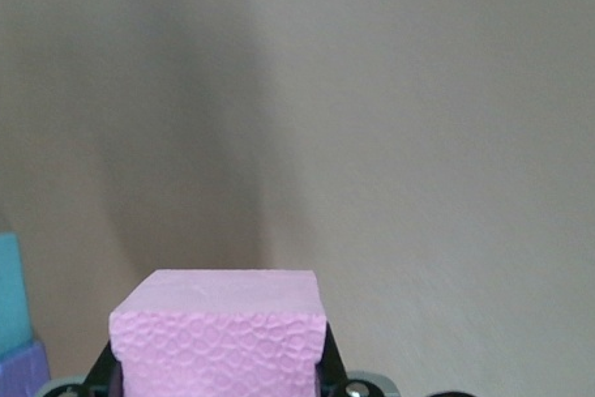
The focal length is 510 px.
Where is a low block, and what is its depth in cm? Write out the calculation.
Location: (218, 349)
Edge pixels: (124, 371), (315, 371)
Size in the image = 315 − 124 = 191 px
Real size ≈ 5.0 cm
Depth = focal length × real size / size in the image = 510 × 5.0 / 191 = 13.4 cm
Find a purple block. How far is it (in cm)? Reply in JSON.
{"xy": [9, 381], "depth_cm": 23.5}
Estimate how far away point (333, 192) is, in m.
0.260
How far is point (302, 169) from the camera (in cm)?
26.2
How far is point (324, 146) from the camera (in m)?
0.261
